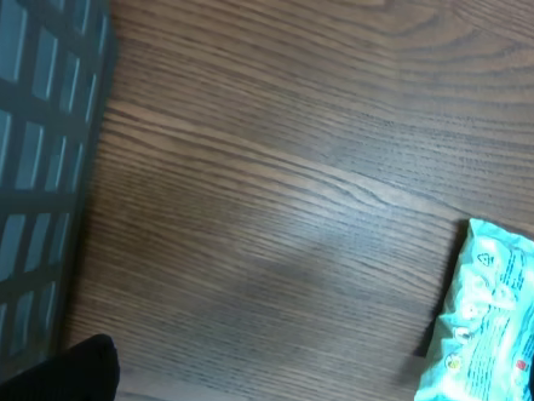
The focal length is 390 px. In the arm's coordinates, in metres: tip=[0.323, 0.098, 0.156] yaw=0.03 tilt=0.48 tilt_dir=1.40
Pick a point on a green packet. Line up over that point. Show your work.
Green packet: pixel (512, 284)
Going straight down, the gripper lands at: (291, 272)
Offset right in the picture ≈ 0.140 m
Offset up in the picture ≈ -0.004 m
Picture right, in the arm's axes = (cos(yaw), sin(yaw)) = (cos(0.03), sin(0.03)) = (1.000, 0.030)
Picture up, in the arm's axes = (-sin(yaw), cos(yaw)) = (-0.030, 1.000)
Move = offset right × picture right + offset up × picture up = 0.140 × (1.000, 0.030) + (-0.004) × (-0.030, 1.000) = (0.140, 0.000) m
Target = tip + move = (0.323, 0.098) + (0.140, 0.000) = (0.463, 0.098) m
Distance to move = √(0.140² + 0.000²) = 0.140 m
Lined up before moving (within 0.02 m)? 0.140 ≥ 0.02, so no
